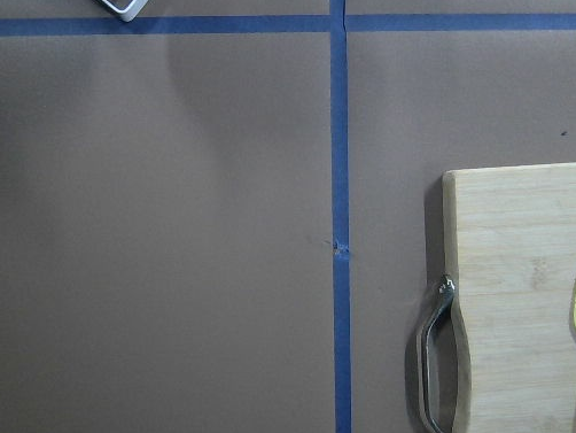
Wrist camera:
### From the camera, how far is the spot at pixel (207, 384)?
31.2 centimetres.

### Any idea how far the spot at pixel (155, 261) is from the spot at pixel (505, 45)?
24.4 centimetres.

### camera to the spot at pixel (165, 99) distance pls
31.2 centimetres.

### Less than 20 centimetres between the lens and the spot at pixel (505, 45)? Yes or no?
No.

